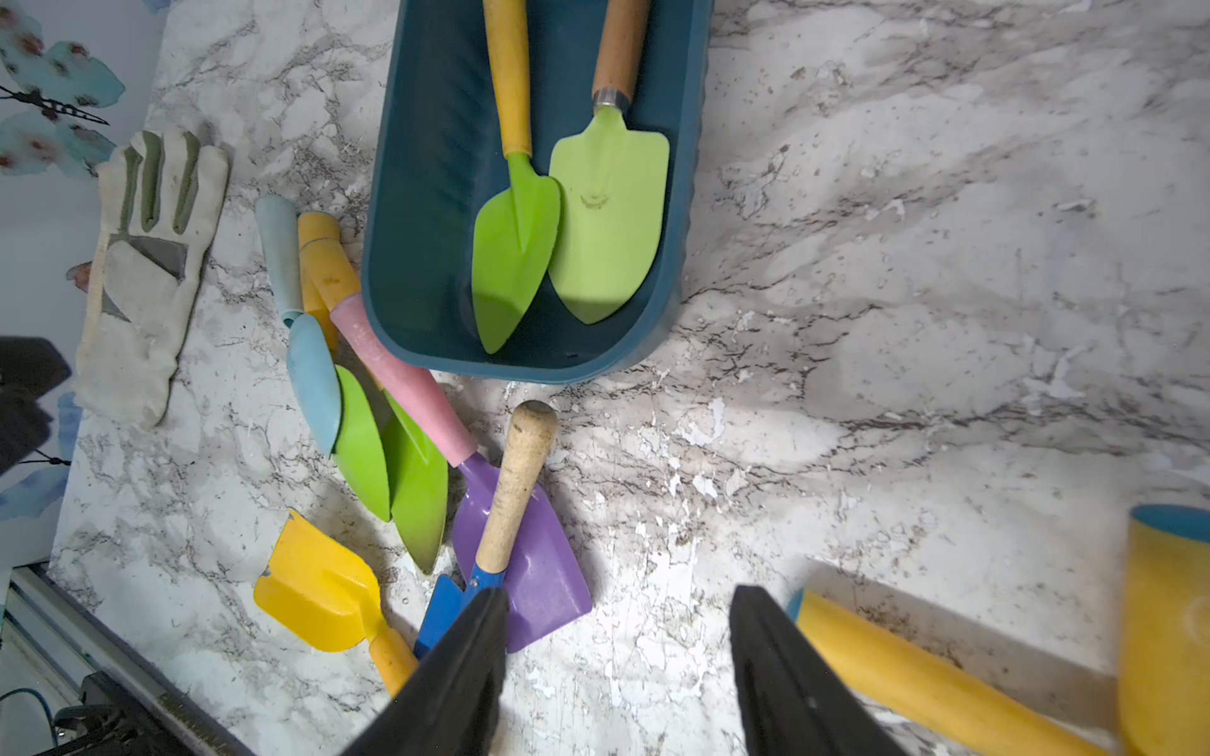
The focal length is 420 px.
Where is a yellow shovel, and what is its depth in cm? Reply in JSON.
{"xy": [317, 586], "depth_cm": 28.4}
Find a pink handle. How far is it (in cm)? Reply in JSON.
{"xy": [409, 384], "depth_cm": 21.9}
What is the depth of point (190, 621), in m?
0.347
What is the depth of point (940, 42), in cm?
19.0
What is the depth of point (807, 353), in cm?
19.9
